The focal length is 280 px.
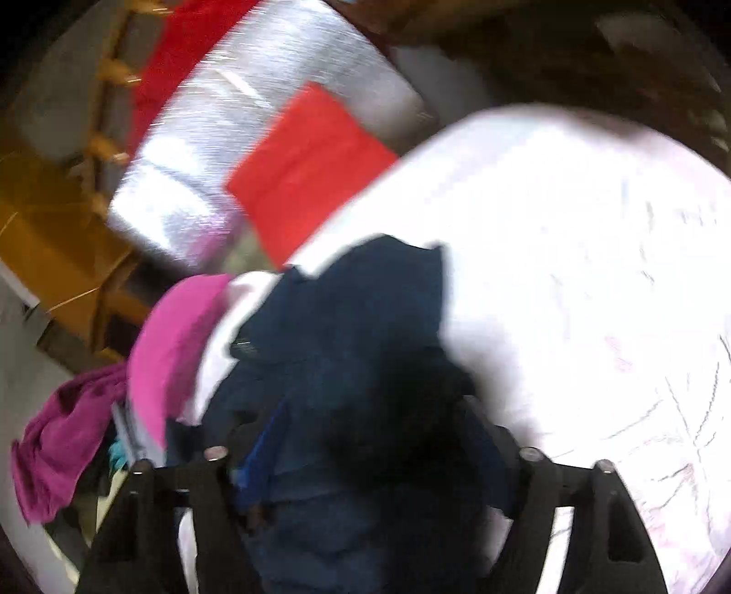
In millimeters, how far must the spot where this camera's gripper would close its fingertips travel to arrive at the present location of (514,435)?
103

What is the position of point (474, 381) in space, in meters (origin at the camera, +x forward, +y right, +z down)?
(0.195, 0.077, 0.046)

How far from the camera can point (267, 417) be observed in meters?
0.094

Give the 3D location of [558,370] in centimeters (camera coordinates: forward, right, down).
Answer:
(15.4, 12.5, 3.4)

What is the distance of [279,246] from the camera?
0.644 metres

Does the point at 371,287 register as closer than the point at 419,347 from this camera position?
No

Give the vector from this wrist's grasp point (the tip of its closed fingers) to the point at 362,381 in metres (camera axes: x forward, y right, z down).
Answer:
(0.089, -0.007, 0.013)

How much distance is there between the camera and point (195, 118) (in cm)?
54.9

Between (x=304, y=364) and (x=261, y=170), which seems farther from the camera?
(x=261, y=170)

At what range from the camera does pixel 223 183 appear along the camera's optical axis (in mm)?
714

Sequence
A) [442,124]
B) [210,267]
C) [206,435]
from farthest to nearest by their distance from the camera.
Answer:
[210,267]
[442,124]
[206,435]

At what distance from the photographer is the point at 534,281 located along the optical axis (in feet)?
0.651

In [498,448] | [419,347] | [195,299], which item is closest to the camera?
[498,448]

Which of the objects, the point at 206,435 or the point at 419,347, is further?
the point at 206,435

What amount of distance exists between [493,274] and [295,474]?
0.244m

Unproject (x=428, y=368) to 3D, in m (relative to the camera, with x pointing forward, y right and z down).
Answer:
(0.187, 0.040, 0.034)

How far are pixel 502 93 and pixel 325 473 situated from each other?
1.051 m

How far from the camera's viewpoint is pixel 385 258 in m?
0.267

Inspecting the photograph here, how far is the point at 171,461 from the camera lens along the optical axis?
352 millimetres

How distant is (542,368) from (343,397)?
15.2cm

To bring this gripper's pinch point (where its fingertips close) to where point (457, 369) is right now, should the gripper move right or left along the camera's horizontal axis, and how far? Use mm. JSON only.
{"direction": "right", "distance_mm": 58}

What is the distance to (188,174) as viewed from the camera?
66.4 cm

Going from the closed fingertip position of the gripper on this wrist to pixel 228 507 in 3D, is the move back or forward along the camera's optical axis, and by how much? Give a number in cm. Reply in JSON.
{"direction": "back", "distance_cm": 7.6}

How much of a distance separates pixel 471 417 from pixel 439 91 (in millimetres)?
907

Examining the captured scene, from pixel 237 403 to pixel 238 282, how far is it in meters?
0.356

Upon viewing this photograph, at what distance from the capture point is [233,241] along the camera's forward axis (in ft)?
2.857

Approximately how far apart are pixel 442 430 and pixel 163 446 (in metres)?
0.594
